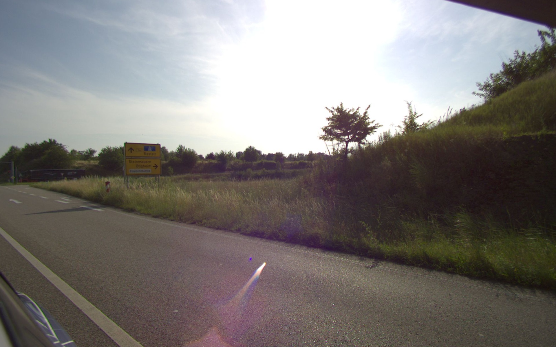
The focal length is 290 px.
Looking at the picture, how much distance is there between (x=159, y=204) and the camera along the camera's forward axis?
12.3 m

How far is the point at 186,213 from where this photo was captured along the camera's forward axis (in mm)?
10816

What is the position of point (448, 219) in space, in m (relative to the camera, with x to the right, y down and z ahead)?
(4.42, 1.16, 7.29)

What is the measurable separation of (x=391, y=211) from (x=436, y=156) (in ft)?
11.2

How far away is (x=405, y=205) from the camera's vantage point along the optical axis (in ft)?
27.0

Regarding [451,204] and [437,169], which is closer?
[451,204]

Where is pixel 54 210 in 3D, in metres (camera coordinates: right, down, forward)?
(-9.93, 1.69, 13.11)

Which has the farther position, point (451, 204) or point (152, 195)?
point (152, 195)

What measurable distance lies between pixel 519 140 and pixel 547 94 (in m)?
5.26

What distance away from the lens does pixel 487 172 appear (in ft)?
26.4

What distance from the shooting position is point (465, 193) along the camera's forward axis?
7.75 meters

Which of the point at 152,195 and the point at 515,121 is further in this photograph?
the point at 152,195

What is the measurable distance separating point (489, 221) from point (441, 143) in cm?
471

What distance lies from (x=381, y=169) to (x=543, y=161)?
4.15 metres

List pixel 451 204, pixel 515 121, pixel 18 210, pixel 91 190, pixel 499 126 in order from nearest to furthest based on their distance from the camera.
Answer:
1. pixel 451 204
2. pixel 499 126
3. pixel 515 121
4. pixel 18 210
5. pixel 91 190

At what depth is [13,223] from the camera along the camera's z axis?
926 cm

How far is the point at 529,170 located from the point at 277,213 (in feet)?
22.2

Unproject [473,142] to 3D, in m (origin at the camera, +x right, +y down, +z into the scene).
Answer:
(6.29, -0.94, 9.10)

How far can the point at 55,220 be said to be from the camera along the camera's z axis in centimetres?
999

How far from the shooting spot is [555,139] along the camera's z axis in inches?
313

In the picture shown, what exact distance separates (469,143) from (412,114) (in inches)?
203

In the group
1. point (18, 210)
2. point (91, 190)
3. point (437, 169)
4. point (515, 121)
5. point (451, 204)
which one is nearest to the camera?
point (451, 204)

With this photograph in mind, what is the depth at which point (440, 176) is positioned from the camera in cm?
865
